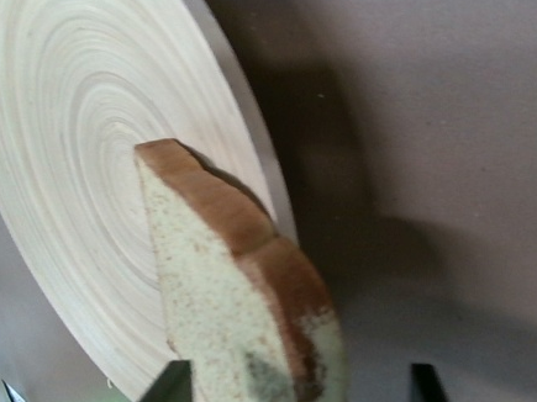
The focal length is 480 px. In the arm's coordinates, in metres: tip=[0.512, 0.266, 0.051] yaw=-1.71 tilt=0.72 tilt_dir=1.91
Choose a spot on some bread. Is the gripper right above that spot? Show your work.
Bread: pixel (246, 329)
Going straight down, the gripper lands at: (303, 381)
Error right in the image ≈ -0.015 m
Error up in the image ≈ 0.022 m
Image right, in the arm's axes = (cos(yaw), sin(yaw)) = (cos(-1.71), sin(-1.71)) = (-0.139, -0.990)
Image up, in the arm's axes = (-sin(yaw), cos(yaw)) = (0.990, -0.139)
Move = error right * image right + error up * image up = -0.015 * (-0.139, -0.990) + 0.022 * (0.990, -0.139) = (0.024, 0.012) m
Target = tip + move = (0.512, 0.266) + (0.024, 0.012) = (0.536, 0.278) m
Distance to move = sqrt(0.024^2 + 0.012^2) = 0.027 m
Lined up (within 0.02 m)? 0.027 >= 0.02, so no
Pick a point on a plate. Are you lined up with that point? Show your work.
Plate: pixel (62, 157)
Going straight down, the gripper lands at: (303, 381)
Error right in the image ≈ -0.225 m
Error up in the image ≈ 0.030 m
Image right, in the arm's axes = (cos(yaw), sin(yaw)) = (cos(-1.71), sin(-1.71)) = (-0.139, -0.990)
Image up, in the arm's axes = (-sin(yaw), cos(yaw)) = (0.990, -0.139)
Move = error right * image right + error up * image up = -0.225 * (-0.139, -0.990) + 0.030 * (0.990, -0.139) = (0.061, 0.219) m
Target = tip + move = (0.512, 0.266) + (0.061, 0.219) = (0.573, 0.485) m
Distance to move = sqrt(0.061^2 + 0.219^2) = 0.227 m
Lined up (within 0.02 m)? 0.227 >= 0.02, so no
